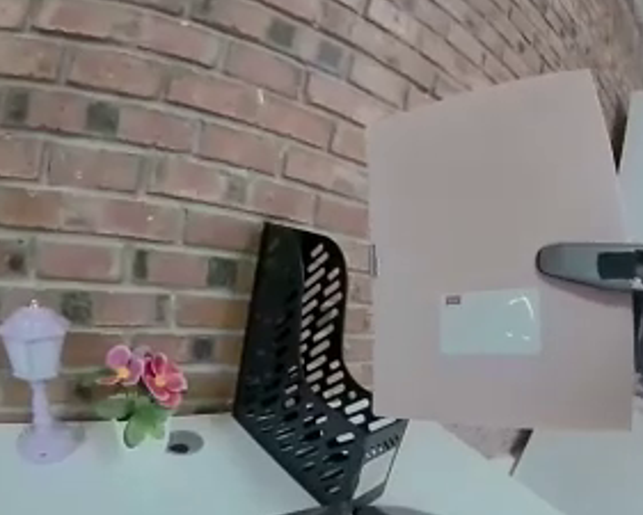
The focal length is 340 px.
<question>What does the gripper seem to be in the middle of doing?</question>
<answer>Putting a folder into a file holder</answer>
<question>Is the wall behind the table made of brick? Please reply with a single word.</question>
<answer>Yes</answer>
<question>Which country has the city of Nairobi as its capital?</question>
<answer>Kenya</answer>
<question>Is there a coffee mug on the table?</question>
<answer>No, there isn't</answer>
<question>Ranking the file holder at pixel (307, 367) and the spot at pixel (502, 255) by distance from the camera, which comes out farther?</question>
<answer>The file holder</answer>
